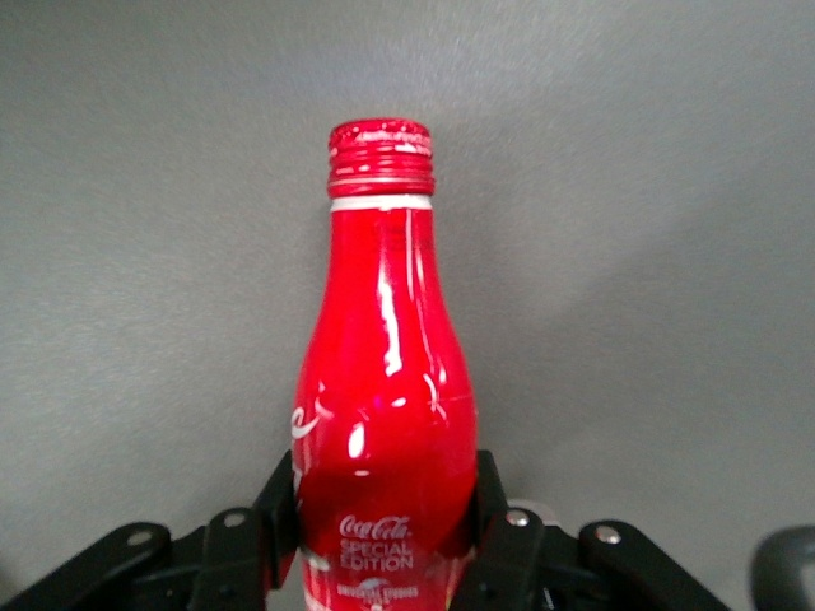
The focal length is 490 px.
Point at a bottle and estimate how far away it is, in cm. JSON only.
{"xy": [383, 416], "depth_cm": 11.2}
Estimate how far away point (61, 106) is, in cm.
16.0
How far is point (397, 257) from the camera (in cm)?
11.8
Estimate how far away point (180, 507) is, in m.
0.176
